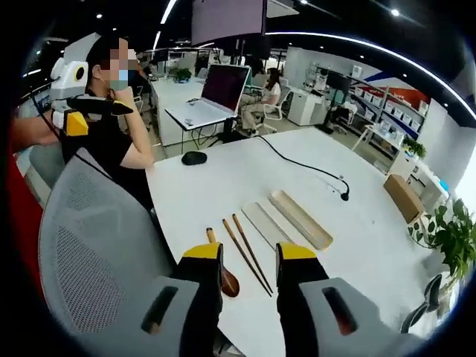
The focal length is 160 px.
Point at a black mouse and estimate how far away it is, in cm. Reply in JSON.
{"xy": [193, 158], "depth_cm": 57.2}
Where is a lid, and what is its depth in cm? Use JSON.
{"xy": [262, 223], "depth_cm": 41.3}
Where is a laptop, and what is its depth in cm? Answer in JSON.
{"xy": [216, 93], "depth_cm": 77.1}
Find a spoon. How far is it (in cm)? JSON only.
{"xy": [227, 281], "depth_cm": 27.3}
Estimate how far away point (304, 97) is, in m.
3.224
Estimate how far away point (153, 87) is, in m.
2.295
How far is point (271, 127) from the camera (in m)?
2.823
